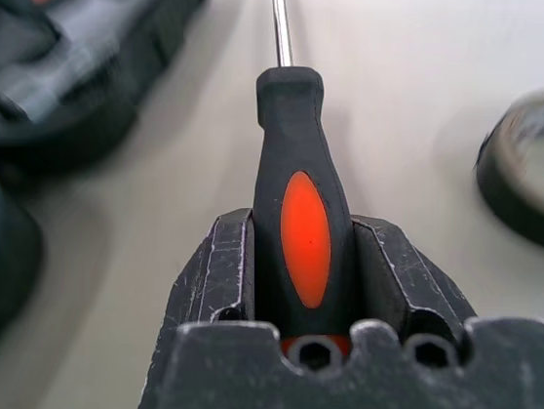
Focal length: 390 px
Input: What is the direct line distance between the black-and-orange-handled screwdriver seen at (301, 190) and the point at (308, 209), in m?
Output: 0.005 metres
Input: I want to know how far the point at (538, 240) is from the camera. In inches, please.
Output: 4.1 inches
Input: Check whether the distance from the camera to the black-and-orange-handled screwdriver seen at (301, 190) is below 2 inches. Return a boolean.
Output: False
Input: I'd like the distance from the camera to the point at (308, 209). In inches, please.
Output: 3.3 inches
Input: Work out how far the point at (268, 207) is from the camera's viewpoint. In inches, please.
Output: 3.4 inches
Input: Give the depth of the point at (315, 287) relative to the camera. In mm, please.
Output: 76 millimetres
